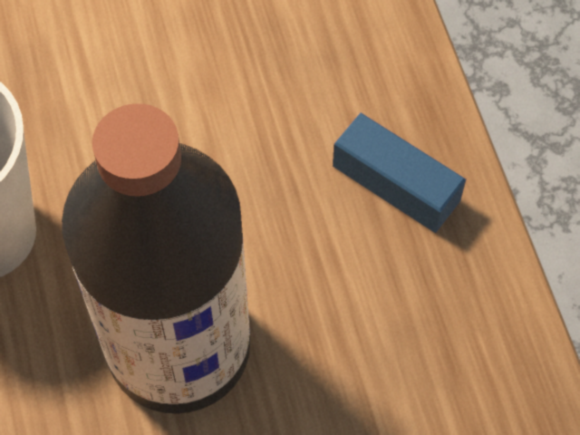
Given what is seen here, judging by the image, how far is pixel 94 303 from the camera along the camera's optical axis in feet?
1.677

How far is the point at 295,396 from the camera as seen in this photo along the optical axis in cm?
61.2

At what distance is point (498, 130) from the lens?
5.795ft

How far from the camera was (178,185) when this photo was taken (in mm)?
465

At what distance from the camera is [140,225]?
46.5 cm

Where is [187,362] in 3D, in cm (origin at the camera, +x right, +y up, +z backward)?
(-4.4, -6.2, -55.0)

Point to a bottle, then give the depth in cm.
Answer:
(160, 262), 47.5 cm

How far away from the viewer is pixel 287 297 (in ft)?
2.081

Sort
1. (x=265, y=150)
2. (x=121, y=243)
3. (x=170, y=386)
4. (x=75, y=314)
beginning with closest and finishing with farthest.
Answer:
(x=121, y=243) < (x=170, y=386) < (x=75, y=314) < (x=265, y=150)

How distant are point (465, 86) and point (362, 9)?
73 millimetres

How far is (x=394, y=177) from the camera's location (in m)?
0.635

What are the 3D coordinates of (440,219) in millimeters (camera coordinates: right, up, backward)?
(75, -1, -640)

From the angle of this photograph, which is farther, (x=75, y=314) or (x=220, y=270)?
(x=75, y=314)

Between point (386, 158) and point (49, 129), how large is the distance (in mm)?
179

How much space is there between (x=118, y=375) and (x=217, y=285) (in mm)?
113

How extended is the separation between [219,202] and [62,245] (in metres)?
0.183

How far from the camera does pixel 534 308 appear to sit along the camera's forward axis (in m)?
0.632

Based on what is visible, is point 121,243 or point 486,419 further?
point 486,419
